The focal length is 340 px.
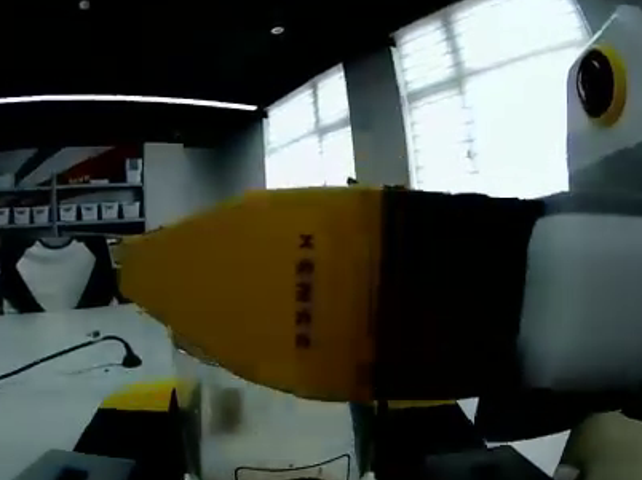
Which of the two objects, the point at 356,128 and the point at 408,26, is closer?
the point at 408,26

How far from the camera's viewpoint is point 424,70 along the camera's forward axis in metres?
2.443

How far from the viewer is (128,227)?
14.021 ft

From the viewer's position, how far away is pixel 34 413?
27.7 centimetres

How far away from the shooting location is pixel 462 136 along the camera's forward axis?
2.277 m

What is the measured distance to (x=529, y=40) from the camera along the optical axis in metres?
1.685

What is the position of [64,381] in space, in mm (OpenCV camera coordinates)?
(-406, 239, 389)

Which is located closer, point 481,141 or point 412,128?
point 481,141

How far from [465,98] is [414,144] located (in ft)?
1.968

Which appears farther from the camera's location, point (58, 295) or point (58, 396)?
point (58, 295)

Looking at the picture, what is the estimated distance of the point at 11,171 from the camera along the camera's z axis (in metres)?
3.308

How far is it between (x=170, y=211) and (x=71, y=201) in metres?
1.575

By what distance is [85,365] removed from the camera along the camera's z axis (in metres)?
0.465

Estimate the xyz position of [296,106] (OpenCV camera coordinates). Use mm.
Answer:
(-271, -1613, 3810)

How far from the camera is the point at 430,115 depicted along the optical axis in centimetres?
247.4

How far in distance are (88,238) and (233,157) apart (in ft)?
13.894

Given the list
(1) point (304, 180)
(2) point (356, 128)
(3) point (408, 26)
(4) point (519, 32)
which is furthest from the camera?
(1) point (304, 180)

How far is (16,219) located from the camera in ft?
10.730

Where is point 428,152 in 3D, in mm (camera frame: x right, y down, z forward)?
(875, -690, 2528)

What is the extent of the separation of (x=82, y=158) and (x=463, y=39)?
5174mm

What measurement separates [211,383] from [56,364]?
625 millimetres

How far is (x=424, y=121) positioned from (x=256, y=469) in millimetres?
2794

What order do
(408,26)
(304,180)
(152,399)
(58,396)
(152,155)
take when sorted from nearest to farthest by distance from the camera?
(152,399)
(58,396)
(408,26)
(304,180)
(152,155)
